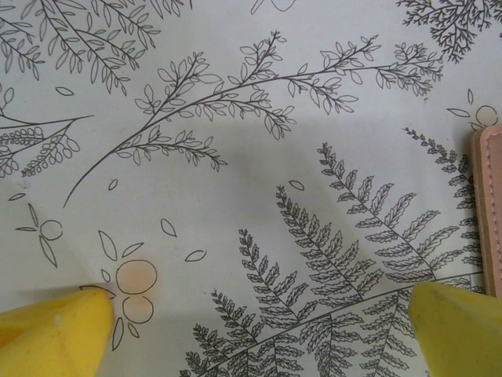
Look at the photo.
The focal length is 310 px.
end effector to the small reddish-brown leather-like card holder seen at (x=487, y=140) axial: 3 cm.
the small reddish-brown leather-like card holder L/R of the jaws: Right.
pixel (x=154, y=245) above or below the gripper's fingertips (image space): Above.
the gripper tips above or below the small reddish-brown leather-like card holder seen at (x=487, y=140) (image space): Below.
